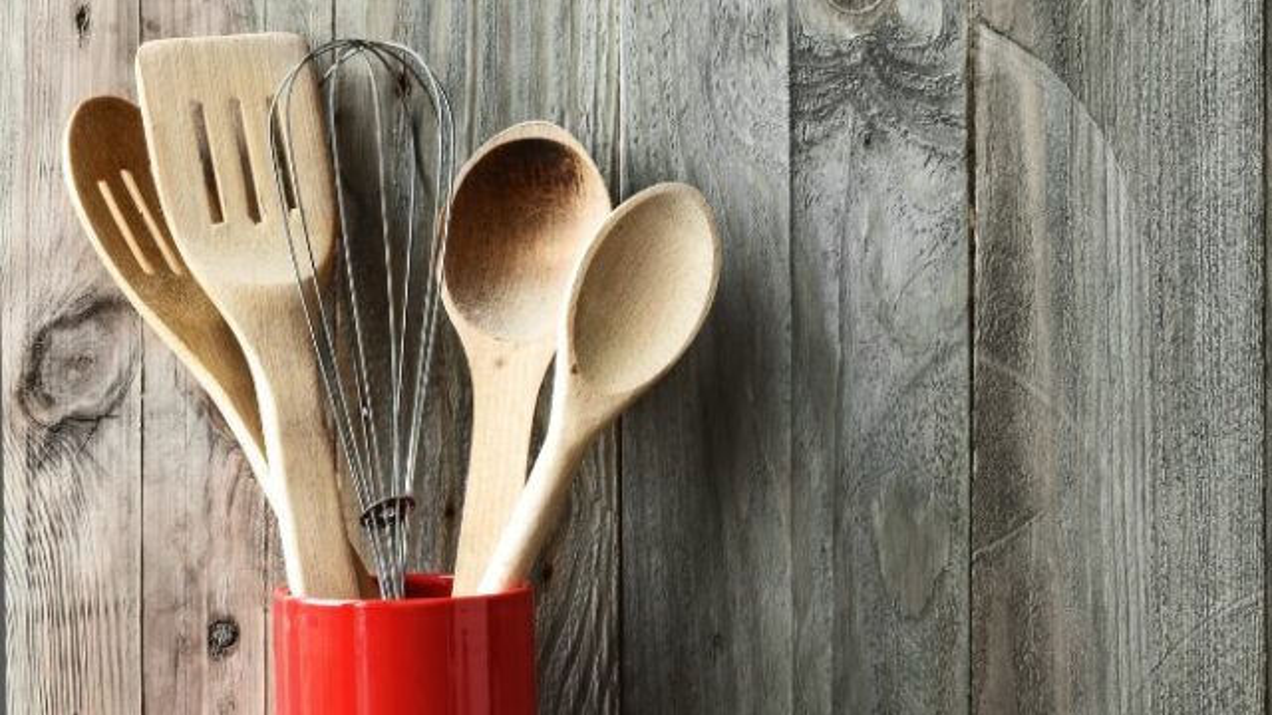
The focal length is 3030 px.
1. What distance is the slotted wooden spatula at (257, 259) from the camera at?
4 feet
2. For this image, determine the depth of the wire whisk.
4 feet
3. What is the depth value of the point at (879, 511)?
4 feet
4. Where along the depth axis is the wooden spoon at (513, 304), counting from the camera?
4 feet
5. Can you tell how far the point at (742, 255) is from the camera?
4 feet
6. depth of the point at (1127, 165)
4 feet
